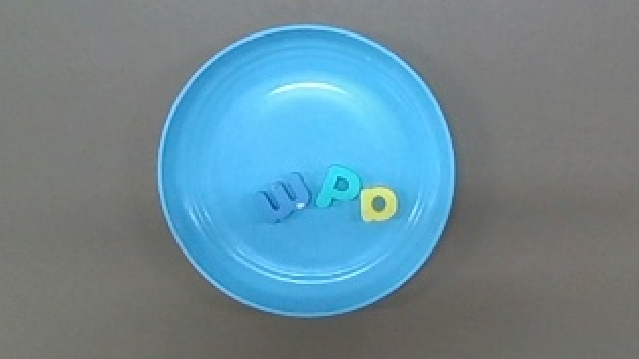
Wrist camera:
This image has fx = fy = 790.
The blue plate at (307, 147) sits 54.1 cm from the camera.
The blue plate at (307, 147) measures 19.7 cm across.
